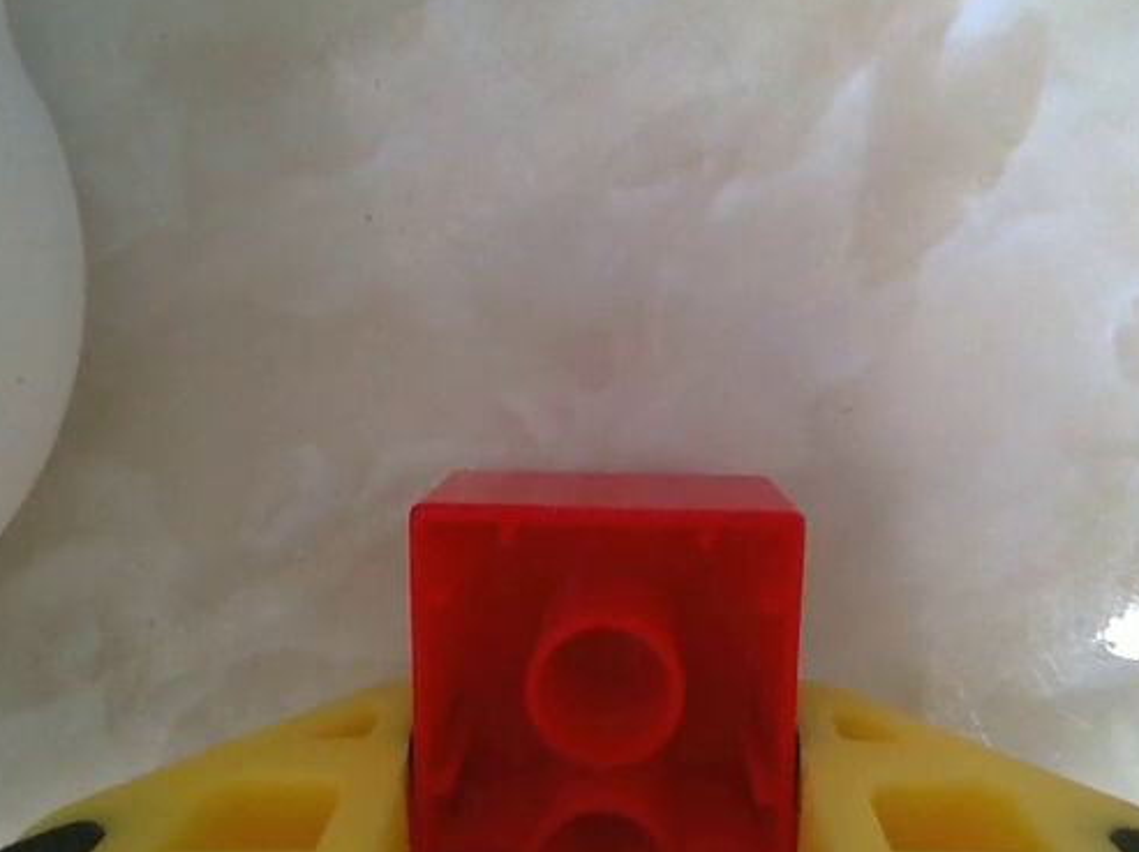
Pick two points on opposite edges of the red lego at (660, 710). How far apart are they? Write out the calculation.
Actual size ≈ 3.2 cm
Endpoints: (414, 710), (795, 710)
Size in pixels = 795 - 414 = 381 px
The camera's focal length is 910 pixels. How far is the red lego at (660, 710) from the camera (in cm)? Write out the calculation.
Distance from the camera = focal length × actual size / size in pixels = 910 × 3.2 / 381 = 7.6 cm
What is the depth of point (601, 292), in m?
0.10
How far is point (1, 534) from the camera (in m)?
0.10
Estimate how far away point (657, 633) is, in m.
0.07
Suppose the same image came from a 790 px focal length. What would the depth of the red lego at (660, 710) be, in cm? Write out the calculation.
Distance from the camera = focal length × actual size / size in pixels = 790 × 3.2 / 381 = 6.6 cm
